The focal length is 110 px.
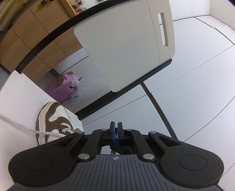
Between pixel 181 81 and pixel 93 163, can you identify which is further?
pixel 181 81

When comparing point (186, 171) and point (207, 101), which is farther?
point (207, 101)

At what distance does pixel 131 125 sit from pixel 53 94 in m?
0.662

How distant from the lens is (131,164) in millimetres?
53

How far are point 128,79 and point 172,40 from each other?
258mm

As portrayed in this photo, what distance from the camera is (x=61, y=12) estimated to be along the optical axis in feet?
1.198

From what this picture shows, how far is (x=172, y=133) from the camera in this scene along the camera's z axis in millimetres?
508

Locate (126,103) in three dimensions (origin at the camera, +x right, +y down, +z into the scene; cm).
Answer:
(6.8, 3.0, 68.5)

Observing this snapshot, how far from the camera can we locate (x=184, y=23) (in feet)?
2.946

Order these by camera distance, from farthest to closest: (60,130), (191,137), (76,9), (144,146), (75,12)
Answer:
(76,9) > (191,137) > (75,12) > (60,130) > (144,146)

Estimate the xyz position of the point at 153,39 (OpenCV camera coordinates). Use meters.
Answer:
(0.132, -0.208, 0.335)

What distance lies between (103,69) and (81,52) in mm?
872

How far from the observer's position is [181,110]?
54.4cm

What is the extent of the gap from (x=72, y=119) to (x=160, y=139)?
378mm

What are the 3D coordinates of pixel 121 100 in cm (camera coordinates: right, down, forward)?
(3.6, 1.7, 70.4)

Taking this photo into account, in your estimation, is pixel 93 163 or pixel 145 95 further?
pixel 145 95

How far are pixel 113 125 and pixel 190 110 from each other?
58.3cm

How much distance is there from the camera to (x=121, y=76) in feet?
1.305

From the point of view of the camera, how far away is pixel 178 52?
731 millimetres

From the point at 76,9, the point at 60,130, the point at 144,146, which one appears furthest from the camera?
the point at 76,9

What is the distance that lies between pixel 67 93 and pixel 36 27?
565 mm

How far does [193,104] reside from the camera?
1.742ft

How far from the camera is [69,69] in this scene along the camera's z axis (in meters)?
1.102
